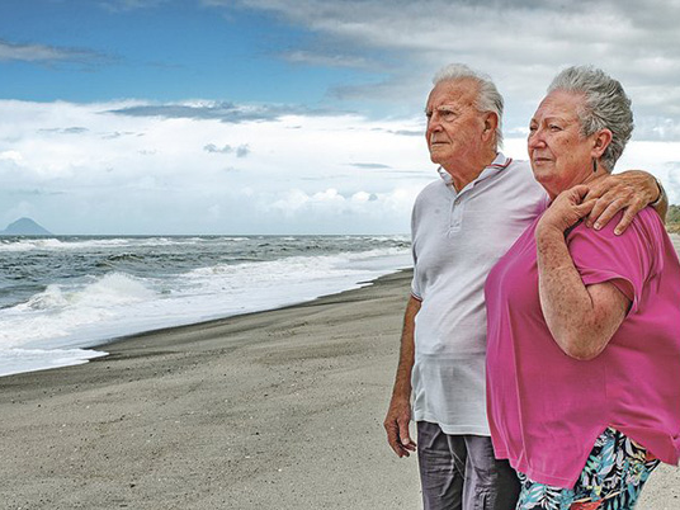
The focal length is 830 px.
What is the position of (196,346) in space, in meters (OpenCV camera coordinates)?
(-1.79, 1.14, 10.28)

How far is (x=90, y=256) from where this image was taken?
4294 centimetres

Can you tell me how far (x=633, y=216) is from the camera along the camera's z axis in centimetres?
171

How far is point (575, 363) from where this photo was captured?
1.77 metres

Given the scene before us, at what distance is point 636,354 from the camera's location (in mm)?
1754

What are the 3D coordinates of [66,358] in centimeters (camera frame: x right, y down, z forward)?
(-338, 128, 1018)

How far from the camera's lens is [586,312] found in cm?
165

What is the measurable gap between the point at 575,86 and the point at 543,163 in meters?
0.19

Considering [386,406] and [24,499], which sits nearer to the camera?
[24,499]

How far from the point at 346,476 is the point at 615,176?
10.4ft

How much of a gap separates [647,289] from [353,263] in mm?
33000

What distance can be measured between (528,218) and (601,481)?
0.86 metres

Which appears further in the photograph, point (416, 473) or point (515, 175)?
point (416, 473)

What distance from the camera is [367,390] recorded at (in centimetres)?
652

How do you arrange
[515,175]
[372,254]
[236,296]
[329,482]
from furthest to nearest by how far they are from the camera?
[372,254] > [236,296] > [329,482] > [515,175]

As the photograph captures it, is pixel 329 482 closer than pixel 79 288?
Yes

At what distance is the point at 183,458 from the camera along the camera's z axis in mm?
5142

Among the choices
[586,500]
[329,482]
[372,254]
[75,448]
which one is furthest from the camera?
[372,254]

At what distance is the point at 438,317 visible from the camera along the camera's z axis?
7.97 ft

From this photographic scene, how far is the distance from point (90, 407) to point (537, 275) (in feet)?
18.6

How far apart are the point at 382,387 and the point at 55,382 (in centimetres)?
371

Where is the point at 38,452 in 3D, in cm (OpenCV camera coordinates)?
(-203, 133, 555)

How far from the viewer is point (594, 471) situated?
1787mm
